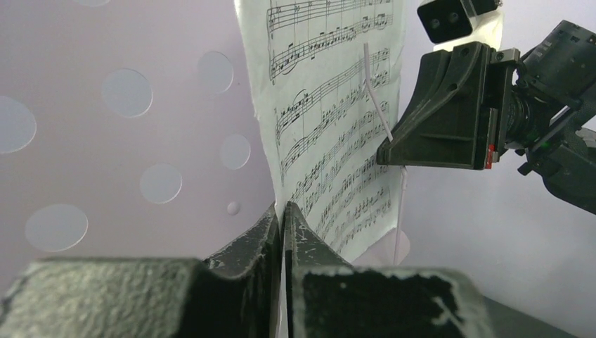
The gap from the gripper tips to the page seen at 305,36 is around 0.08 m.
